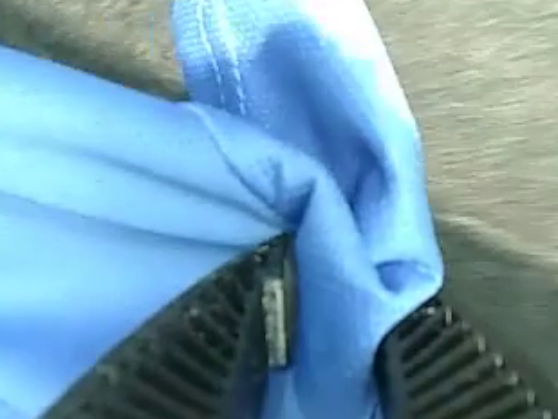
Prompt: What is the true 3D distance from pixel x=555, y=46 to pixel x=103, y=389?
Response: About 12.6 centimetres.

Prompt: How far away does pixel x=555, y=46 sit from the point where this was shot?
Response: About 17.7 centimetres.

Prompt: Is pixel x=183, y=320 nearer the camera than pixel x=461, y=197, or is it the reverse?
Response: Pixel x=183, y=320.

